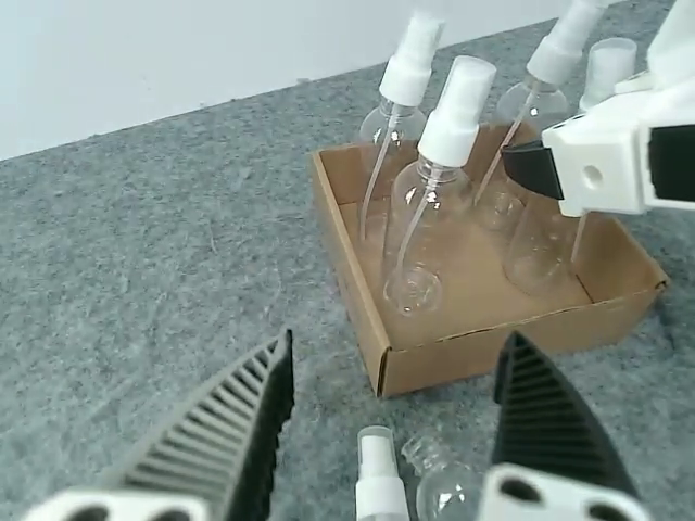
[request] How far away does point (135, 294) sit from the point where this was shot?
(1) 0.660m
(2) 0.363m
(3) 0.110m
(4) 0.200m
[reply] (2)
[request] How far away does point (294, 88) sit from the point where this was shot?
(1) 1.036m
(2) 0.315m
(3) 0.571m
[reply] (3)
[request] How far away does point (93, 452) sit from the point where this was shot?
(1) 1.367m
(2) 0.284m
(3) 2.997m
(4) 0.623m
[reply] (2)
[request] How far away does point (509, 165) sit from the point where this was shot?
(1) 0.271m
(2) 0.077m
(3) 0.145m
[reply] (1)
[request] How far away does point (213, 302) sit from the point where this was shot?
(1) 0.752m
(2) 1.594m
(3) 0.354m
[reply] (3)
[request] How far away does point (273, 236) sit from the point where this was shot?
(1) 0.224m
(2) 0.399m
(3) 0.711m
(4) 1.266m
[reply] (2)
